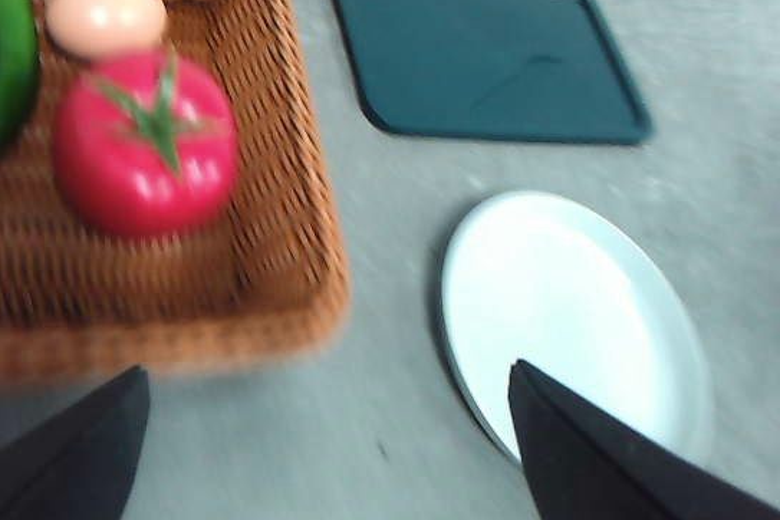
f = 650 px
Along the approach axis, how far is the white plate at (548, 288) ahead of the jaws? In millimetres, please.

271 millimetres

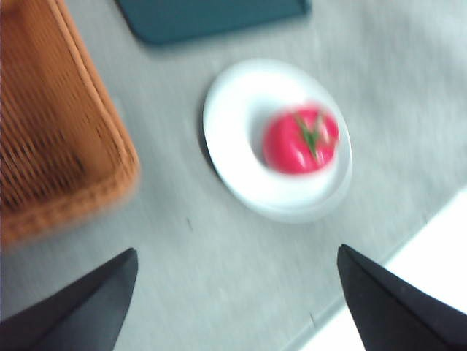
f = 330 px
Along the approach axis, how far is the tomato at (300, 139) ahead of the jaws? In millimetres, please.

222 millimetres

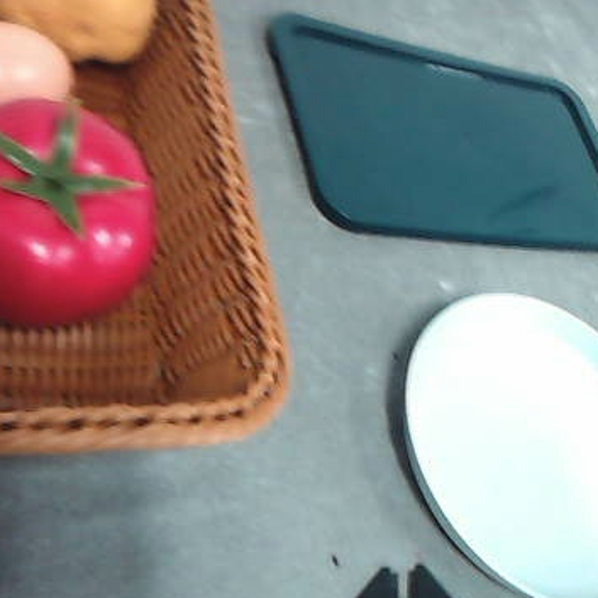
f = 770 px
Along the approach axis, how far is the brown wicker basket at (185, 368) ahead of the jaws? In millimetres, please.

205 millimetres

